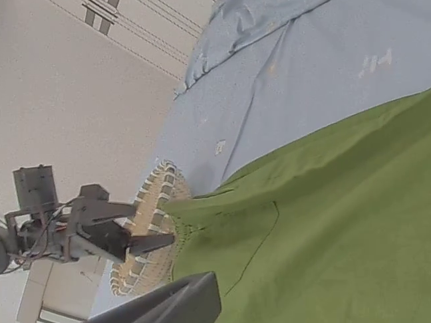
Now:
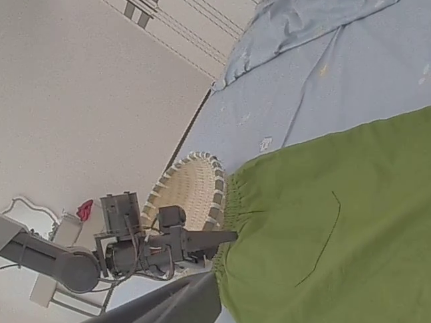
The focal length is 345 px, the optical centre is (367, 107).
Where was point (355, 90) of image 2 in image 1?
[300, 87]
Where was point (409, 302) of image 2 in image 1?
[340, 314]
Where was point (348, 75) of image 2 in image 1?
[295, 71]
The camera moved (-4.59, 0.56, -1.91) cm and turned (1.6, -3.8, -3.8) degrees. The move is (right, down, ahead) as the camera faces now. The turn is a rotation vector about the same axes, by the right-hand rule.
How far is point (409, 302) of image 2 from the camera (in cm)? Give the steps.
Match in image 1: (340, 314)
Lens distortion: too large to triangulate
Estimated depth ≈ 23.9 cm
